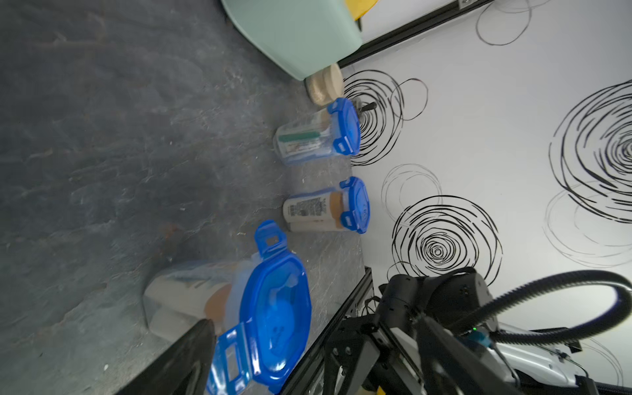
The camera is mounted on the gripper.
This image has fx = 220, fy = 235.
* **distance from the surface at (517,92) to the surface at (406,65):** 0.31 meters
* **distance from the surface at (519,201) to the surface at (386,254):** 0.41 meters
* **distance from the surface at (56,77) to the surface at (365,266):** 0.85 meters
